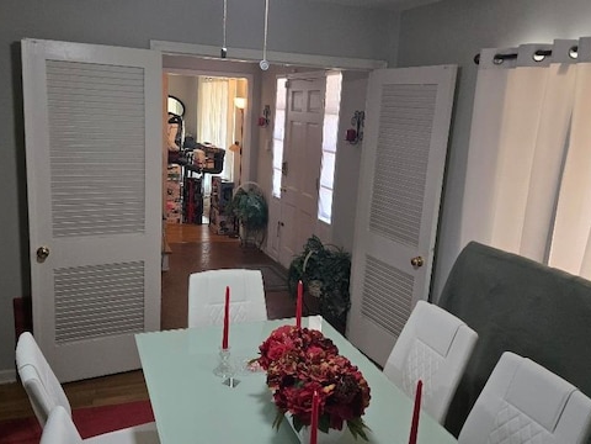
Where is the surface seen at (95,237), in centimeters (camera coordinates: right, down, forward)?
(-116, 9, 277)

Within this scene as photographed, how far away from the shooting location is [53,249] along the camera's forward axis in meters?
2.64

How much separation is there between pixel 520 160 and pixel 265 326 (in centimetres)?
148

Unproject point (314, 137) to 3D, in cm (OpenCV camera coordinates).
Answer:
(18, -81, 471)

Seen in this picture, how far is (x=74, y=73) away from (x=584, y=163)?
2.48 metres

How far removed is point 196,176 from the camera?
771cm

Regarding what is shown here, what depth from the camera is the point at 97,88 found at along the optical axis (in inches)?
102

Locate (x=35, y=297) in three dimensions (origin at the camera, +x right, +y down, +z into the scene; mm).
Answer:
(-1453, 423, 2634)

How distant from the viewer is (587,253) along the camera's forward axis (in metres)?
2.13

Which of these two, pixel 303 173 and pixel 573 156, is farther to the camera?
pixel 303 173

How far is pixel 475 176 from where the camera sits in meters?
2.68

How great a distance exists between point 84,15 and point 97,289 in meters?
1.55

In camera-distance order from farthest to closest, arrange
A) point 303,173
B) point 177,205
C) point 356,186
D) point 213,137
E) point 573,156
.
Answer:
point 213,137
point 177,205
point 303,173
point 356,186
point 573,156

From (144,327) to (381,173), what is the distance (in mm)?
1831

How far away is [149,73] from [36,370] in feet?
5.98

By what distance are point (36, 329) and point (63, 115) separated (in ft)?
3.98

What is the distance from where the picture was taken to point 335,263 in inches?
151

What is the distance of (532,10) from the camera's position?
8.03 ft

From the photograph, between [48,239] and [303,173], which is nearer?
[48,239]

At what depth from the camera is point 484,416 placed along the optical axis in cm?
163

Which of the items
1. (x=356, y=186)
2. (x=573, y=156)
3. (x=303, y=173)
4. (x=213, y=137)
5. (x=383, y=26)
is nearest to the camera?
(x=573, y=156)

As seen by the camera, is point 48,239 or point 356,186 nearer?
point 48,239

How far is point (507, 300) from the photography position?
86.7 inches
